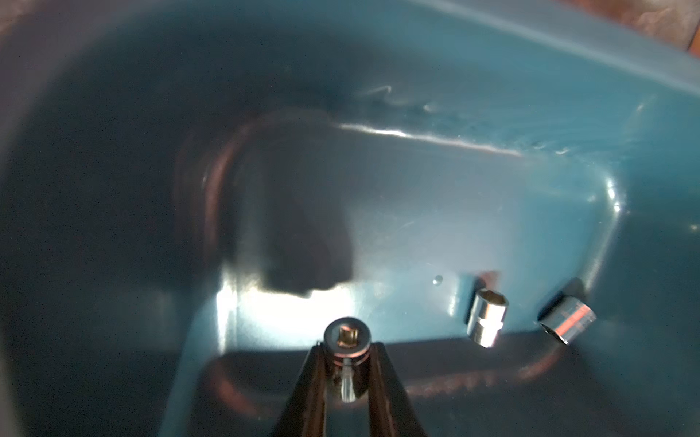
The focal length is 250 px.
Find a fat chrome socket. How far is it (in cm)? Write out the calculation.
Position in the image: (487, 314)
Endpoints: (479, 344), (493, 291)
Apparent span = √((493 − 479)² + (344 − 291)²) = 55 px
Real span ≈ 2.8 cm
Distance from the camera = focal length × real span ÷ apparent span = 250 × 2.8 ÷ 55 = 12.7 cm
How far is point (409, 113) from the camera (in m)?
0.093
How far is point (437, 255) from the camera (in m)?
0.124
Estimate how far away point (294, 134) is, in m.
0.091
